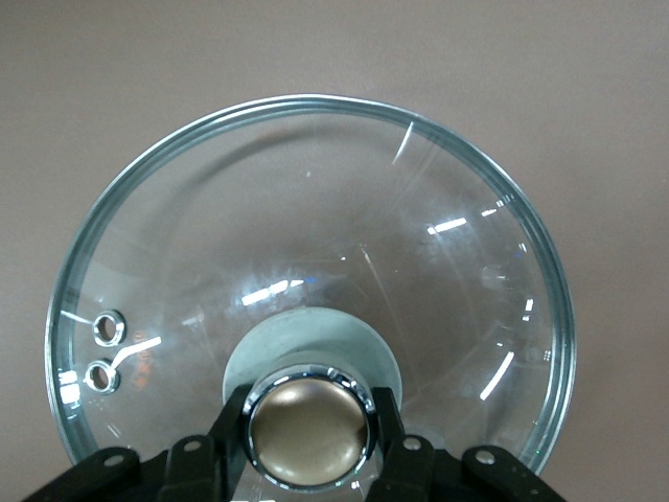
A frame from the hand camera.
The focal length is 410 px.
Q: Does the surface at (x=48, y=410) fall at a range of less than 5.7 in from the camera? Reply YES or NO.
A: NO.
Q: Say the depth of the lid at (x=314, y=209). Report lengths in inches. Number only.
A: 8.7
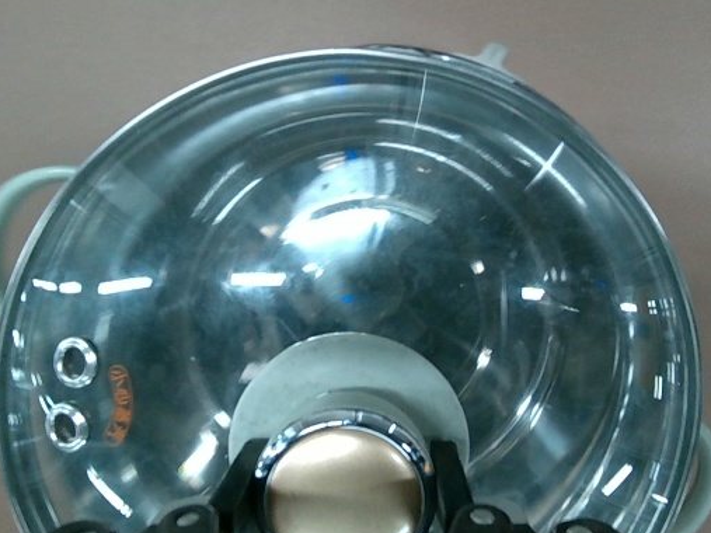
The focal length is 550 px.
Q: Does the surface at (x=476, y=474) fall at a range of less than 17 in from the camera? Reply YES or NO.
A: YES.
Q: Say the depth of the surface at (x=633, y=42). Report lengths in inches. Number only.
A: 12.0
